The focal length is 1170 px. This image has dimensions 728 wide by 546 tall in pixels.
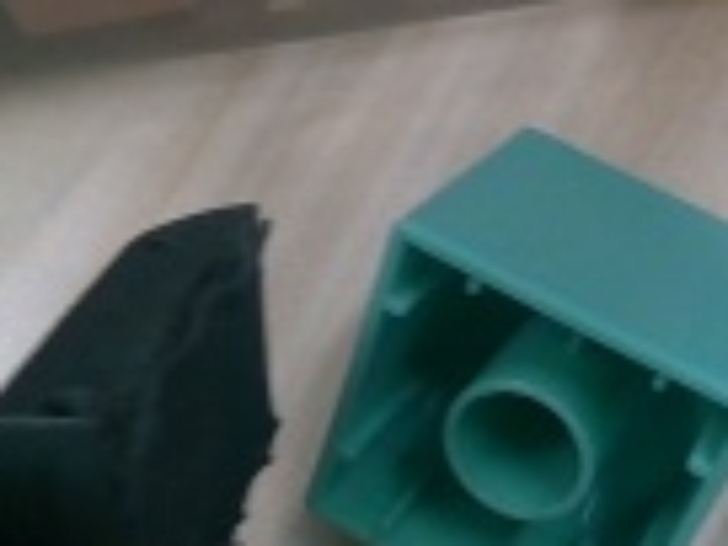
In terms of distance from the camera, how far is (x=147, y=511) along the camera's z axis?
0.073 m

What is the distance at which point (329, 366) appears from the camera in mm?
121

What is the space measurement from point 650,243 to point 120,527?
4.5 centimetres

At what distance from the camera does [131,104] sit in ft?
0.444

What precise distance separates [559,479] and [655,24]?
59 millimetres

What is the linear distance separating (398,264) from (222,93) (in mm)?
57

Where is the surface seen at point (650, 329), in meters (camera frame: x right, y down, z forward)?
(0.021, 0.004, 0.082)

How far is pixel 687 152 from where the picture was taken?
12.4 centimetres

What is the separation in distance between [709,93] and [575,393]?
2.16 inches

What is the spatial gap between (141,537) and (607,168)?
5.1 cm

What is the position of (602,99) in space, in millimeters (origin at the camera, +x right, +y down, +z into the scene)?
(27, -20, 128)

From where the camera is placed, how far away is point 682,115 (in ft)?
0.412

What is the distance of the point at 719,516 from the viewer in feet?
0.363

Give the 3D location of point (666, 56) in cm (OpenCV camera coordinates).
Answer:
(3.5, -2.5, 12.9)

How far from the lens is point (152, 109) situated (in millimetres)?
135

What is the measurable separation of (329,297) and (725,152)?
0.046 meters

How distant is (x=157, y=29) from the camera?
12.9 centimetres

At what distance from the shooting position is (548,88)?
12.9 centimetres
